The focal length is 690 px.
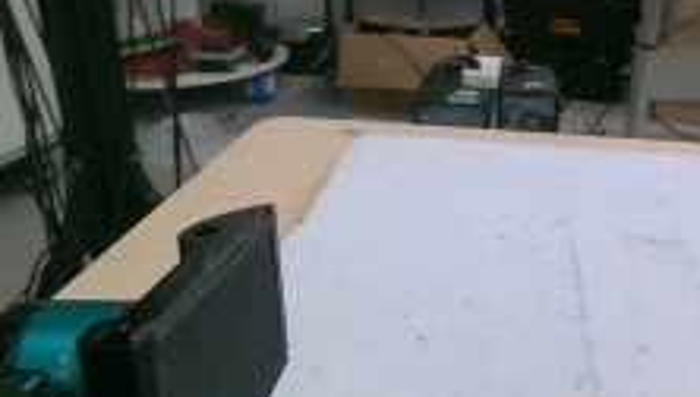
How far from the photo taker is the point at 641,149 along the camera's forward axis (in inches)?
17.55

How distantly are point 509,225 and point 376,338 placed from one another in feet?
0.369

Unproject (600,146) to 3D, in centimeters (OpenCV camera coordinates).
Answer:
(17.3, -3.6, 45.3)

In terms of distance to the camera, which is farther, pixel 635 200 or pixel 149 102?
pixel 149 102

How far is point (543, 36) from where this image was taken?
2.743 meters

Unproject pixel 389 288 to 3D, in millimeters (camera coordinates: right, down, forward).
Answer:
(17, 38, 289)

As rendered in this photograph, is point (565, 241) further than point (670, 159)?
No

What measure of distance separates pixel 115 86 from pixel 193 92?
1.700 metres

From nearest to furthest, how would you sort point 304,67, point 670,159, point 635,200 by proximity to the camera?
point 635,200 < point 670,159 < point 304,67

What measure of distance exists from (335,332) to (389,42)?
7.788ft

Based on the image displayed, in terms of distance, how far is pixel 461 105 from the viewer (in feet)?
5.051

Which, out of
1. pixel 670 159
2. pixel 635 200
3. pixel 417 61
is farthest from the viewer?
pixel 417 61

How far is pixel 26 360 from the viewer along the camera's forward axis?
79 mm

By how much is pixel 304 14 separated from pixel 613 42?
4.708 ft

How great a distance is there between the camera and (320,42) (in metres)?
3.167

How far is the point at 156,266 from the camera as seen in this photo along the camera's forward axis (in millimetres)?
348

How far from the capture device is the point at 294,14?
10.830 feet

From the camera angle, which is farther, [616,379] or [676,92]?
[676,92]

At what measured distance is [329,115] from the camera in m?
2.651

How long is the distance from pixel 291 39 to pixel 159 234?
9.404 ft

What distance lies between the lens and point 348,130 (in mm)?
525

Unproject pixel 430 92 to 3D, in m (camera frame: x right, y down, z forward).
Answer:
(0.193, -0.249, 1.612)

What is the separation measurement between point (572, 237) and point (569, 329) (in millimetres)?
79
